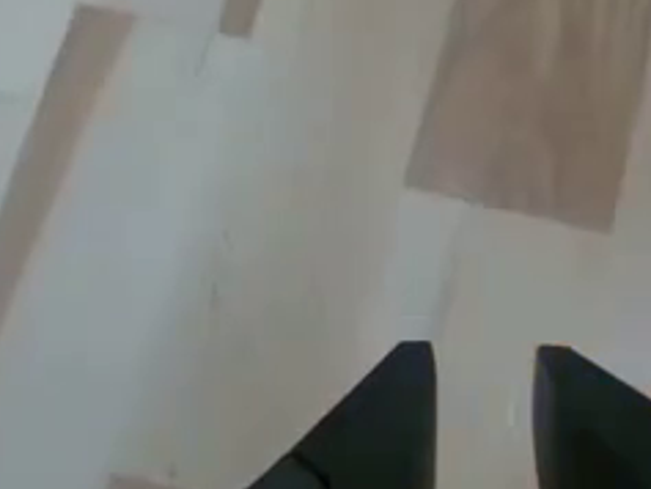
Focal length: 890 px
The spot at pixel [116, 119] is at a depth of 21.0 centimeters.
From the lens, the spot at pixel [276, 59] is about 20.8 centimeters away.
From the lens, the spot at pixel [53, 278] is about 20.3 centimeters away.
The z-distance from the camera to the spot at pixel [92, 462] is 19.2 centimeters.
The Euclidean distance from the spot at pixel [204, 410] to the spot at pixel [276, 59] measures 8.1 centimeters.
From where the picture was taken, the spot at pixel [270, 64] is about 20.8 centimeters away.
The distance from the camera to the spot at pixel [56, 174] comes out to 20.9 centimeters.
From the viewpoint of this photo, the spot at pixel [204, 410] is 19.1 centimeters away.
